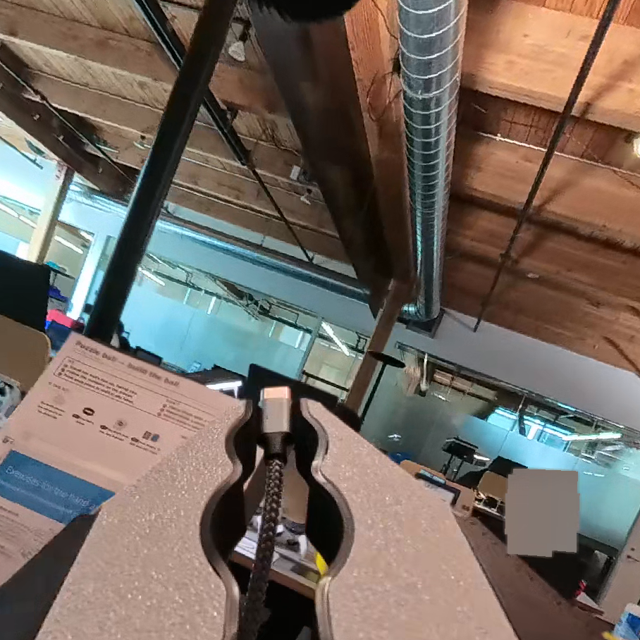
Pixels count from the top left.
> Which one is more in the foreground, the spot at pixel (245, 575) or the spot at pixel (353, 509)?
It looks like the spot at pixel (353, 509) is nearer.
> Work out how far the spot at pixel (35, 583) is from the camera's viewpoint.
7.1 centimetres, roughly.
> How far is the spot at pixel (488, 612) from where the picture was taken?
Looks like 7.1 centimetres.
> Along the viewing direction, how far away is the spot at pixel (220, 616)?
Around 6.7 centimetres.
